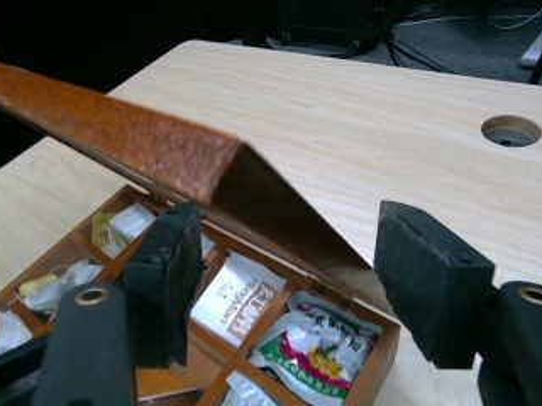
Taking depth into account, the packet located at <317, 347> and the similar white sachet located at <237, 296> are 6.4 centimeters apart.
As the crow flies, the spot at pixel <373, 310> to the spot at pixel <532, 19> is 195.6 centimeters.
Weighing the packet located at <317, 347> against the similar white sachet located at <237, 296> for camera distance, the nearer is the packet.
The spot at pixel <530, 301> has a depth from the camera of 6.4 centimeters.
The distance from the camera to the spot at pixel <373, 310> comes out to 21.3 centimeters.
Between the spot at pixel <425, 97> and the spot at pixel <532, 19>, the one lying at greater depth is the spot at pixel <532, 19>.
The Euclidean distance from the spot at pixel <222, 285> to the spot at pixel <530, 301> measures 20.9 centimeters.
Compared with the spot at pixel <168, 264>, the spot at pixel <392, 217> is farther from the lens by 2.3 centimeters.
